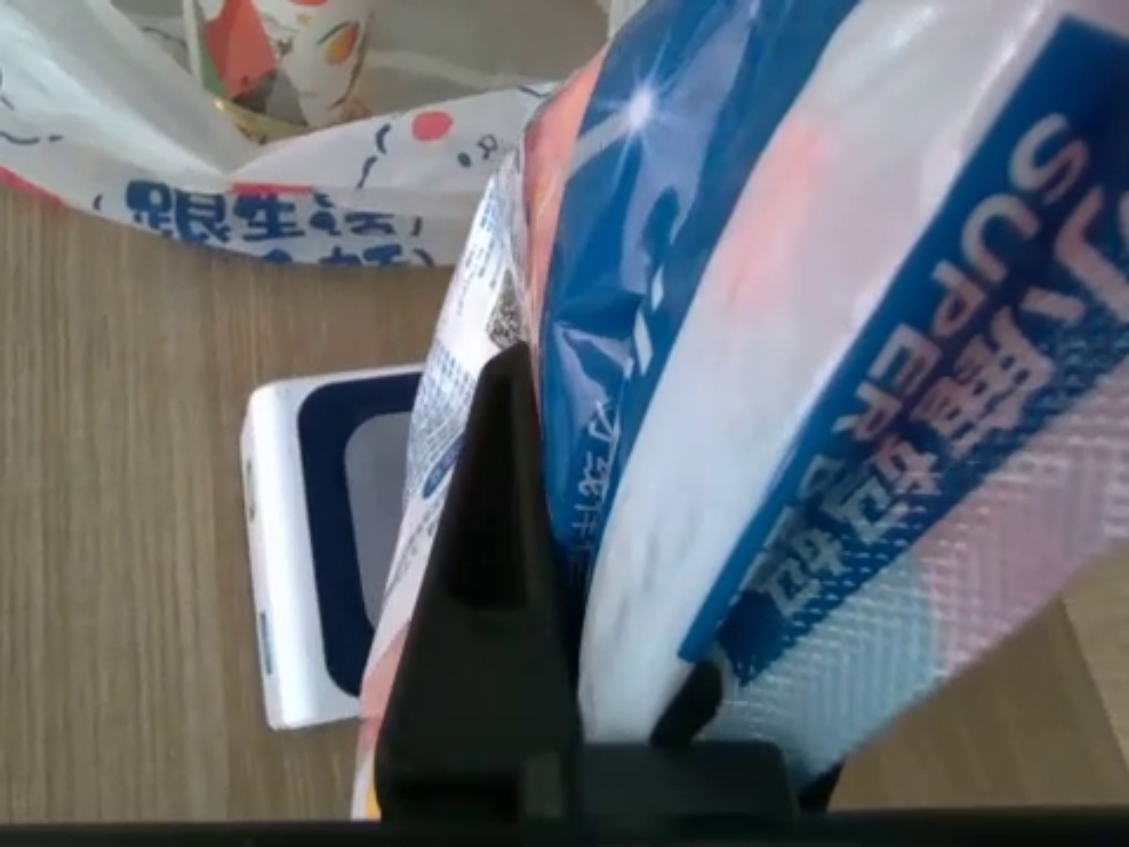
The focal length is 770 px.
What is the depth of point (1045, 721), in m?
0.308
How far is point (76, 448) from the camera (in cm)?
24.6
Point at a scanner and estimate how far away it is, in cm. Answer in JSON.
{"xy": [316, 554], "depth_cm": 19.9}
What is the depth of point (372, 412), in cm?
21.5
